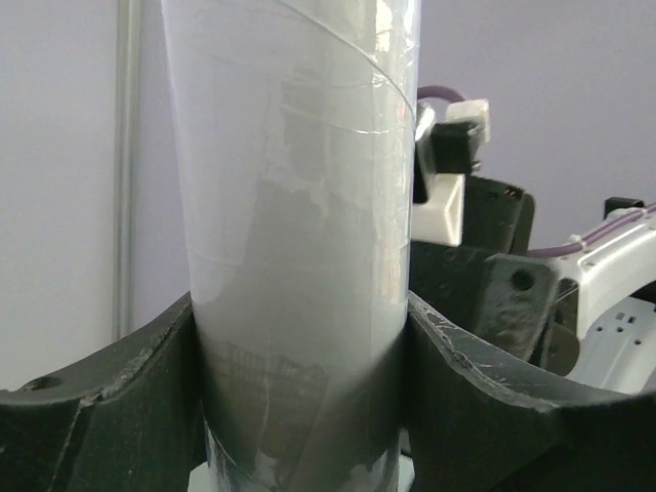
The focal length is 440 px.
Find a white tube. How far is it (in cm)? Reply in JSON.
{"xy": [293, 69], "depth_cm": 8.3}
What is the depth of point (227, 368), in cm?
11.0
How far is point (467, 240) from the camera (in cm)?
25.1
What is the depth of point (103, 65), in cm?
81.4
